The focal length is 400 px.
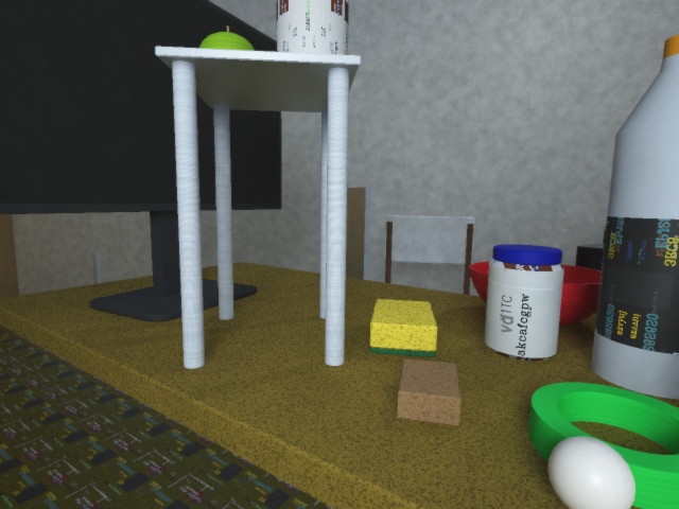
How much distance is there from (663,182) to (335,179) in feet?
0.912

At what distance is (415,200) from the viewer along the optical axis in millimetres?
2694

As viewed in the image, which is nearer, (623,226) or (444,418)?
(444,418)

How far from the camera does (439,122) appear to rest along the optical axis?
2600 mm

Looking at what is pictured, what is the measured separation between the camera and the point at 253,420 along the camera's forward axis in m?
0.300

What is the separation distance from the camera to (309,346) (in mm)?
454

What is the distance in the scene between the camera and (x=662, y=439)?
0.905ft

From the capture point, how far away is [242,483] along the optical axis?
1.290 metres

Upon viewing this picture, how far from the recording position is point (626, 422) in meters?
0.295

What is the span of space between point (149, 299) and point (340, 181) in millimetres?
402

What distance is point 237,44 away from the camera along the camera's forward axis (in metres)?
0.453

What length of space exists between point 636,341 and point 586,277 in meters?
0.264

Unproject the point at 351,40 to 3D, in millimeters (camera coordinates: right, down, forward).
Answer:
(81, -1423, 2635)

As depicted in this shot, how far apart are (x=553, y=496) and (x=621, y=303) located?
0.699ft

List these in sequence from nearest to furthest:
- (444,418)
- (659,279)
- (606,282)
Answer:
(444,418)
(659,279)
(606,282)

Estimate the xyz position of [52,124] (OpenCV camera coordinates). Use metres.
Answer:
(-0.338, -0.153, 0.466)

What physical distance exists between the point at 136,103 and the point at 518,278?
1.799ft

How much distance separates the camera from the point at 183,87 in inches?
13.95

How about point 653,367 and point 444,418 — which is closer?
point 444,418

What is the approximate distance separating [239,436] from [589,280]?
1.766 ft

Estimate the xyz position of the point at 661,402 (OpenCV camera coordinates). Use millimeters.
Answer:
(234, 108, 288)

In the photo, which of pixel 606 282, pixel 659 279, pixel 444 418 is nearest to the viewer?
pixel 444 418
